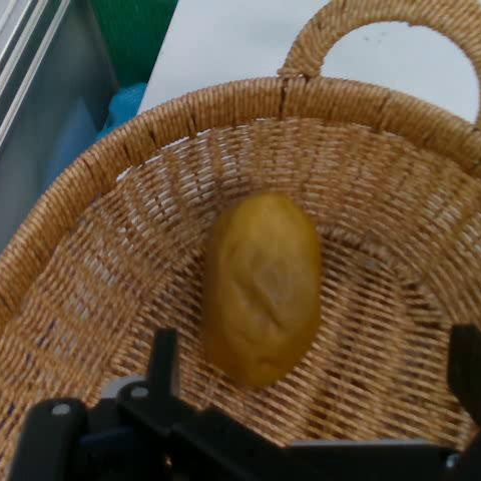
the potato near (262, 287) span (cm) = 9.0
the potato near (262, 287) width estimate (cm) = 5.3
the potato near (262, 287) depth (from camera) (cm) = 26.4
